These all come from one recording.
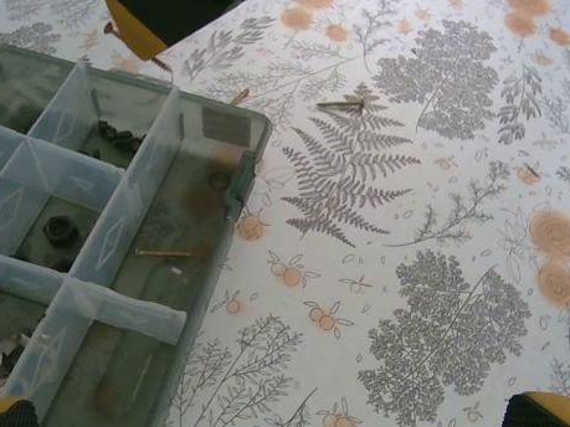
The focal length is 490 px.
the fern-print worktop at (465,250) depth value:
345 millimetres.
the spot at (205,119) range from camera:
334 millimetres.
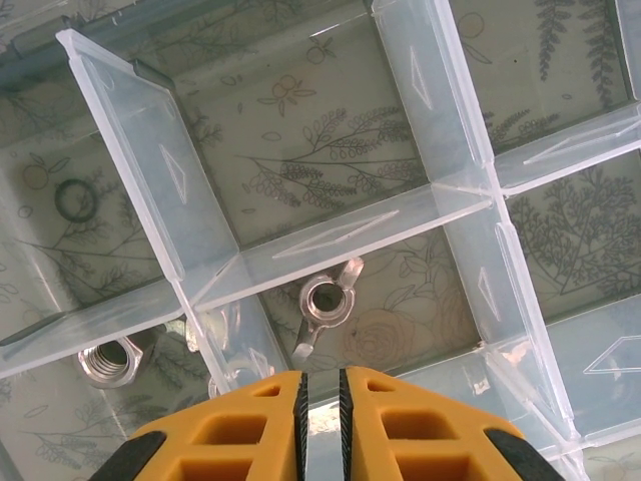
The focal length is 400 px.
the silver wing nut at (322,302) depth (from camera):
144 millimetres.
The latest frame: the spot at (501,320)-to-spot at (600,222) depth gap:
28 millimetres.
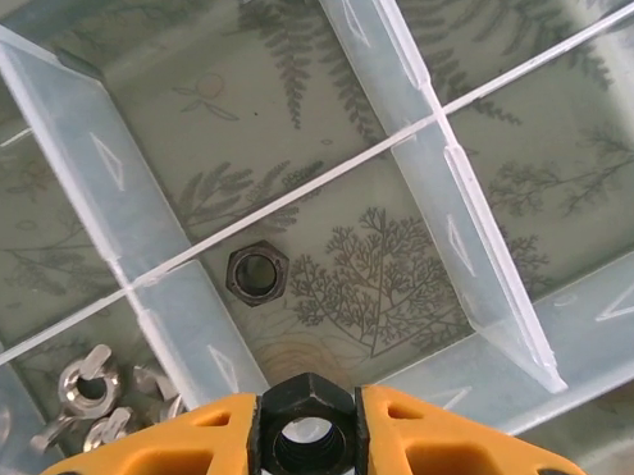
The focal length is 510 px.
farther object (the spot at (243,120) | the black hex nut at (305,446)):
The spot at (243,120).
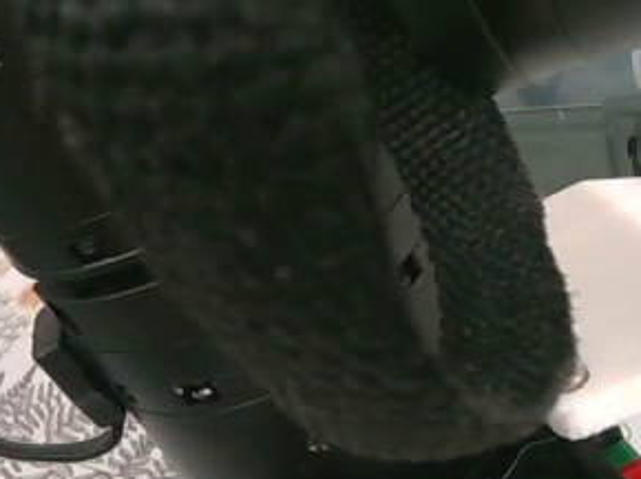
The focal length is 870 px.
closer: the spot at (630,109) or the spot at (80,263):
The spot at (80,263).
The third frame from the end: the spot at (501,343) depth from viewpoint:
125 millimetres.
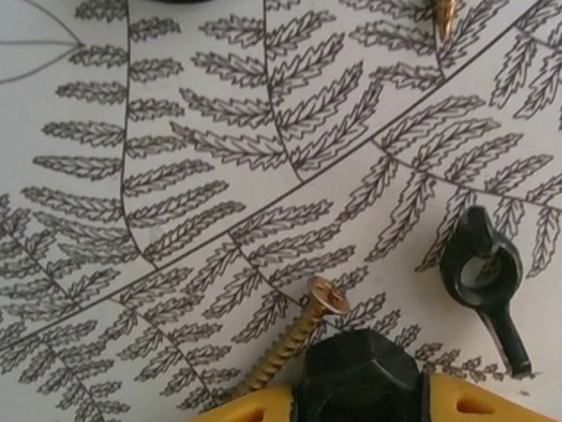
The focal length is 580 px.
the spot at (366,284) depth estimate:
88 millimetres.
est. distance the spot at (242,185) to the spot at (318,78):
18 millimetres.
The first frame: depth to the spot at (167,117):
310 millimetres.
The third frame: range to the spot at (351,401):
97 millimetres.
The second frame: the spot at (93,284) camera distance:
148 millimetres.
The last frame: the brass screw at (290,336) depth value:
90 millimetres.
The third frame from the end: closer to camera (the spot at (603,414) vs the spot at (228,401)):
The spot at (228,401).
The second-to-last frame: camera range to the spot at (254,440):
108 millimetres.
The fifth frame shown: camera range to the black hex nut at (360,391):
88 millimetres.
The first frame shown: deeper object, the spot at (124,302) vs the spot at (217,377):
The spot at (217,377).
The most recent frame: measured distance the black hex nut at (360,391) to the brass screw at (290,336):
14 millimetres.
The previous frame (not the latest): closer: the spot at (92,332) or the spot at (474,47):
The spot at (474,47).
